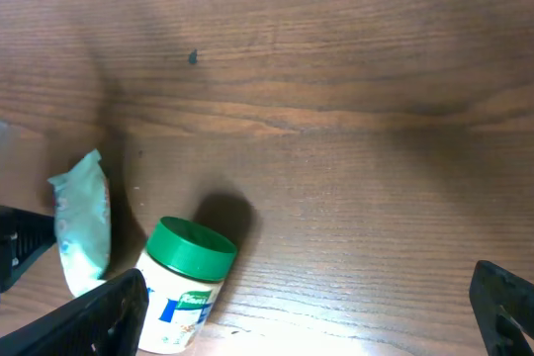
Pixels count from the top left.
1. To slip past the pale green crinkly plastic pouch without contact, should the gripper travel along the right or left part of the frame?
right
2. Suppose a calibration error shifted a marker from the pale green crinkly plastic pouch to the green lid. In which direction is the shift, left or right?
right
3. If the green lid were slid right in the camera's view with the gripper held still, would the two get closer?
yes
